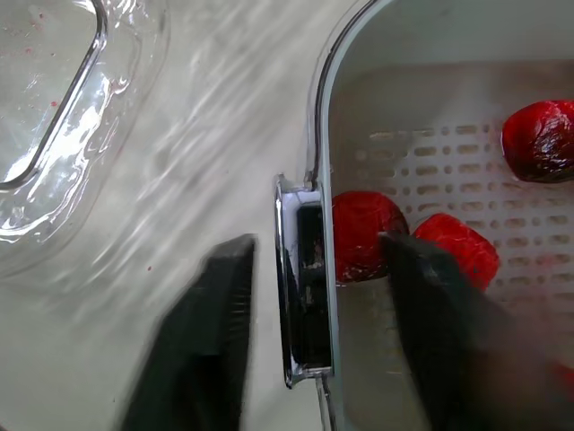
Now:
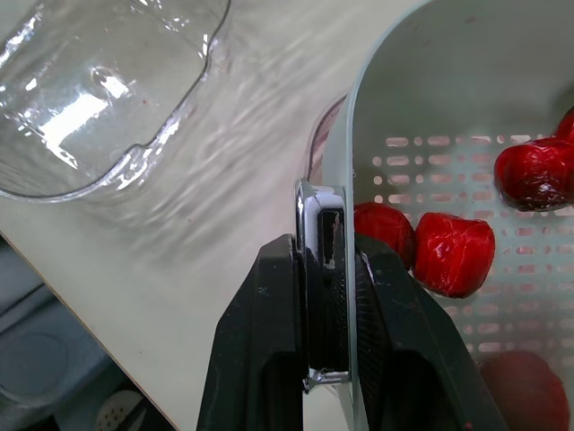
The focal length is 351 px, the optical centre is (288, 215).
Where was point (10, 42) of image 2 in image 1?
out of view
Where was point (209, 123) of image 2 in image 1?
[155, 121]
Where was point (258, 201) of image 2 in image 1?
[246, 224]
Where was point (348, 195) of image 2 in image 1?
moved
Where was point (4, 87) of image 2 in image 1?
out of view
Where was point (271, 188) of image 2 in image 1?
[261, 201]
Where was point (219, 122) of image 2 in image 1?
[170, 117]
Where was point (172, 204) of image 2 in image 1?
[121, 248]
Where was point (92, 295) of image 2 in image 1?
[29, 397]
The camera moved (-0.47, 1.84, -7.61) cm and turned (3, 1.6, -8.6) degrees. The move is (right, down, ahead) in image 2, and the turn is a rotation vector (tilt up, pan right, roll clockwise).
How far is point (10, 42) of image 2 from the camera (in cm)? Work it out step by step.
Same point in image 1: out of view, so can't triangulate
Depth by eye ≈ 22.3 cm
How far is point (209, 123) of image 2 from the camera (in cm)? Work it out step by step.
Same point in image 1: (155, 121)
Lens distortion: small
With the camera's turn undone = (155, 121) rotated by (-3, -1.6, 8.6) degrees = (160, 120)
Disparity in x = 160 - 209 = -49 px
Pixels from centre = 160 - 288 = -128 px
Depth = (focal length * move right - pixels from centre * move ahead) / disparity = (351 * (-0.47) - (-128) * (-7.61)) / (-49) = (-164.97 - 974.08) / (-49) = -1139.05 / (-49) = 23.2 cm
